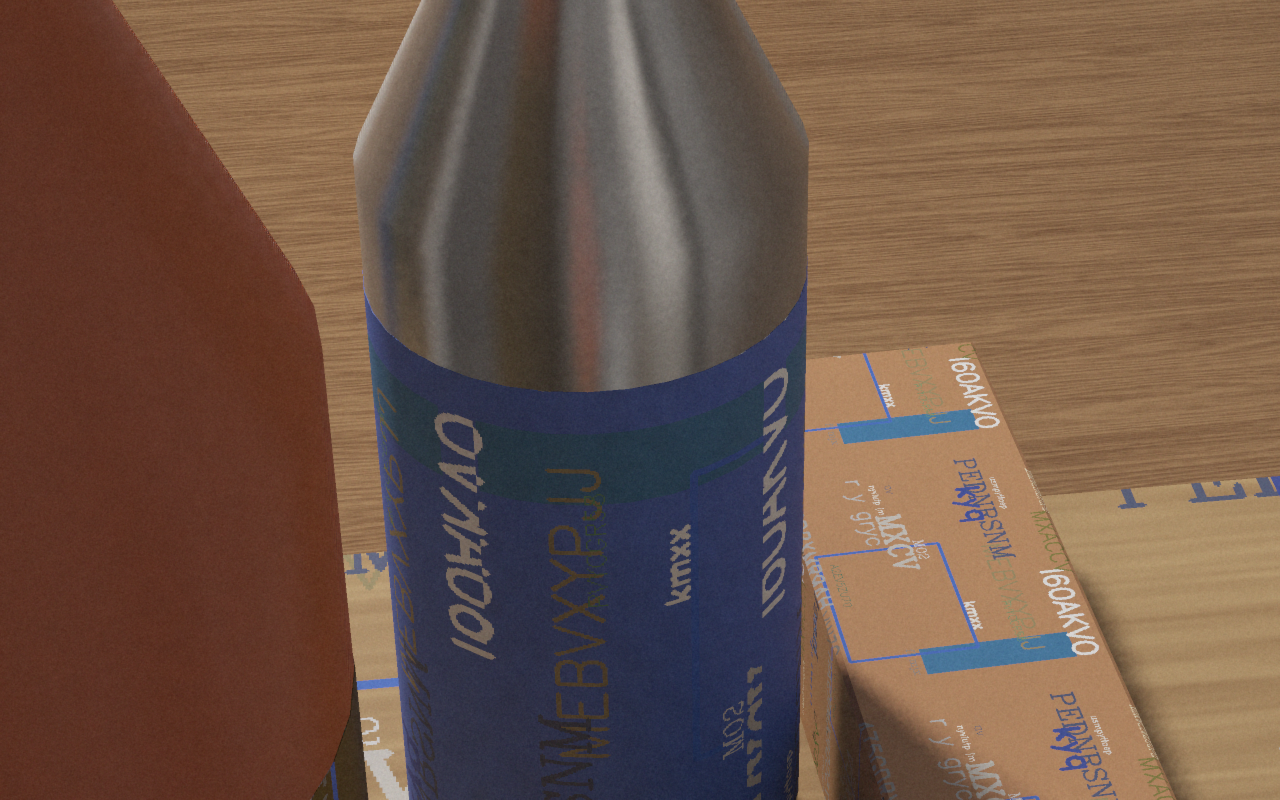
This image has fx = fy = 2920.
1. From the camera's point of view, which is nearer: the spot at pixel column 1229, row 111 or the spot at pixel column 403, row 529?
spot at pixel column 403, row 529
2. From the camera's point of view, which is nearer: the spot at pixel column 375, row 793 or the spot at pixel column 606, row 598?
spot at pixel column 606, row 598
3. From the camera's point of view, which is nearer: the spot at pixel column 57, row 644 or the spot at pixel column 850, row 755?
spot at pixel column 57, row 644
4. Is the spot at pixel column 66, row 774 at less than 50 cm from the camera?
yes
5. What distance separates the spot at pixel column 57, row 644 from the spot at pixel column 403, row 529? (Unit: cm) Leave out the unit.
18.5
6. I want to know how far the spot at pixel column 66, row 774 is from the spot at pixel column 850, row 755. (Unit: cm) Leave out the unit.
22.8
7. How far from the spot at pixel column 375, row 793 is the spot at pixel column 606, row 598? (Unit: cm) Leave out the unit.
9.5
